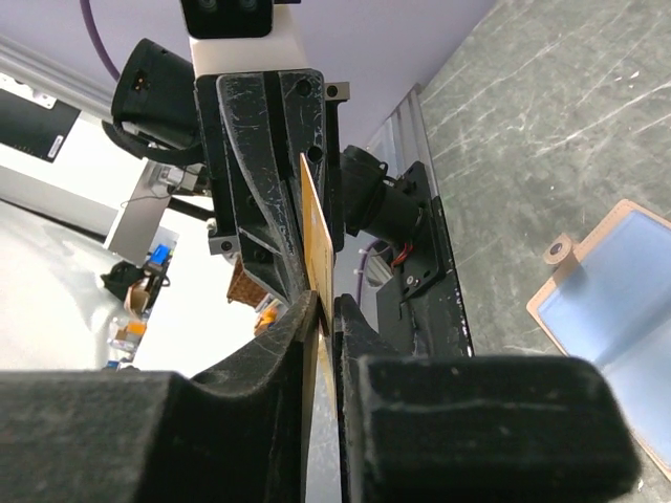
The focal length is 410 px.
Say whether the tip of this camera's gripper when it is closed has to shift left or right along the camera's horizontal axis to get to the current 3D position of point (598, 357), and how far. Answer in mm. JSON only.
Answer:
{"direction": "right", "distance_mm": 163}

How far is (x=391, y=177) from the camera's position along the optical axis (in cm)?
57.6

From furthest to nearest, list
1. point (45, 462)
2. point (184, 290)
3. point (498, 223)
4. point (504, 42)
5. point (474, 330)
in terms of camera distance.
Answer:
point (184, 290) → point (504, 42) → point (498, 223) → point (474, 330) → point (45, 462)

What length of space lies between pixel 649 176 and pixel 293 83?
0.248 m

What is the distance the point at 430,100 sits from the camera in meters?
0.621

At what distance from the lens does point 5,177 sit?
2860mm

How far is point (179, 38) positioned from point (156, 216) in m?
0.513

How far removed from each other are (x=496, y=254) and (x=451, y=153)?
18.1 cm

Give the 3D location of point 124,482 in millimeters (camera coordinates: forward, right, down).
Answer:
(28, -15, 16)

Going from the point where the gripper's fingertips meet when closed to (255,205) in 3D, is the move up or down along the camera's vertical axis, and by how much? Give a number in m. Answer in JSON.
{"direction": "up", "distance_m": 0.039}

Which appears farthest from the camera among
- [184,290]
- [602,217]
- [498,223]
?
[184,290]

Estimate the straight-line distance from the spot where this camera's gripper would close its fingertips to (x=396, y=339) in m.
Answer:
0.314

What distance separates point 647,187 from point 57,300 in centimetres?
329.5

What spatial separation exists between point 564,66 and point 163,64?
35.7cm

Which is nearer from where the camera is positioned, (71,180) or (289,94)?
(289,94)

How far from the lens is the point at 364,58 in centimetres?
63.7

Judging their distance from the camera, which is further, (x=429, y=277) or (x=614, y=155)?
(x=429, y=277)

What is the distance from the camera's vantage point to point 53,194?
2932 mm

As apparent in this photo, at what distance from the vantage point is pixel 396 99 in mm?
691

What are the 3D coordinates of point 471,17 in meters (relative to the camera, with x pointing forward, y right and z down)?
(0.588, 0.184, -0.333)

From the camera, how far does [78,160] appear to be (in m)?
2.793

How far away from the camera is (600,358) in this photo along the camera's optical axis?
25.5cm

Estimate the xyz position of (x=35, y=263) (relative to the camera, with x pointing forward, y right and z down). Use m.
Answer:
(2.827, -2.138, 0.104)

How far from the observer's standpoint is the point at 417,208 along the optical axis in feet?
1.584

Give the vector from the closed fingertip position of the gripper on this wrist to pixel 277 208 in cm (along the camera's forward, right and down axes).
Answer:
(3.1, -2.6, -3.5)

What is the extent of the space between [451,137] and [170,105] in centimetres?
35.8
